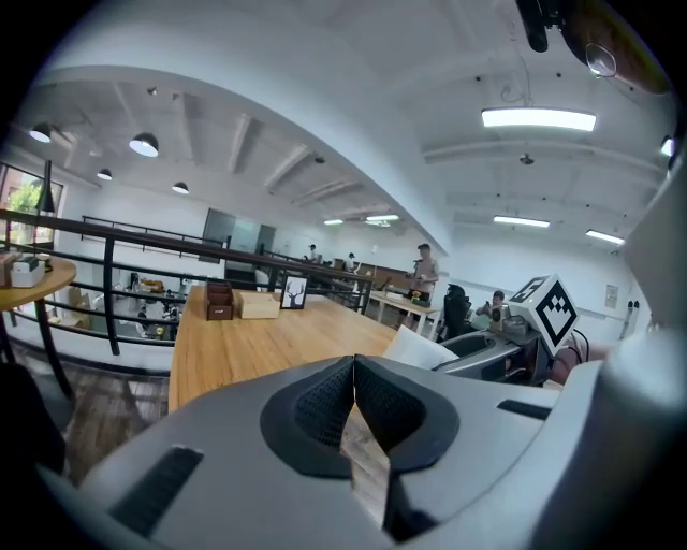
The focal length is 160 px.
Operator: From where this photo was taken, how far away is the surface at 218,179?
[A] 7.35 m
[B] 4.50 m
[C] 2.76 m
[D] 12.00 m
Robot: B
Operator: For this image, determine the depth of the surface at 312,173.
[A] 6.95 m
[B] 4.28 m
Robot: B
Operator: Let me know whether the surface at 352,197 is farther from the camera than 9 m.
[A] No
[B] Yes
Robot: A
